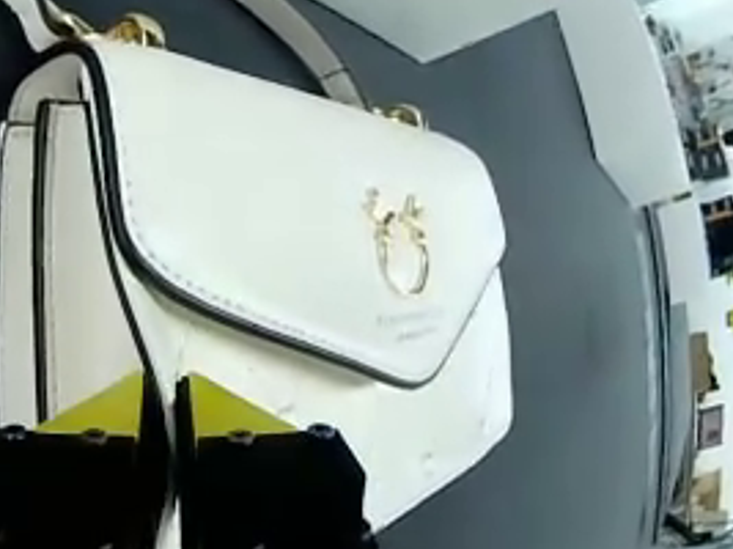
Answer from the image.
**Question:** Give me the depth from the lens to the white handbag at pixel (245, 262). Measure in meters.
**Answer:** 0.120

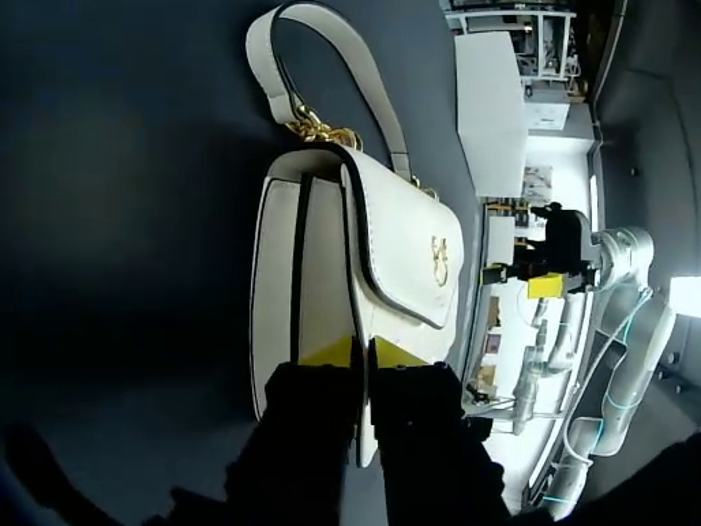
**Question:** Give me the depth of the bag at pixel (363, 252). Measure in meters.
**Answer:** 0.102

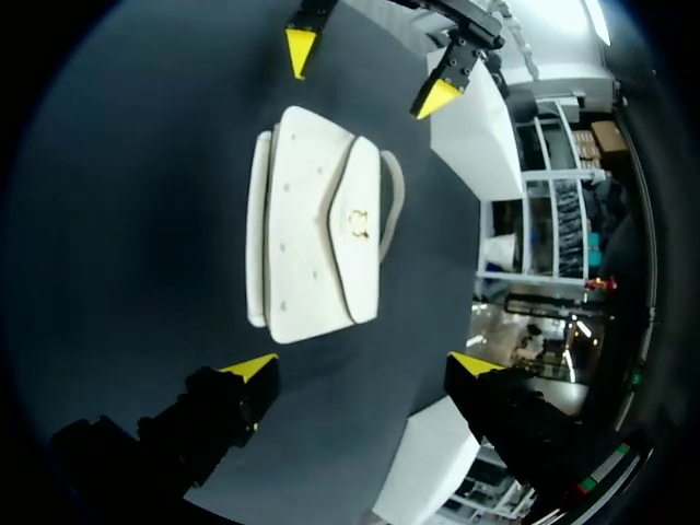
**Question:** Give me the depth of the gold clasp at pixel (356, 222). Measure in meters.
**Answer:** 0.213

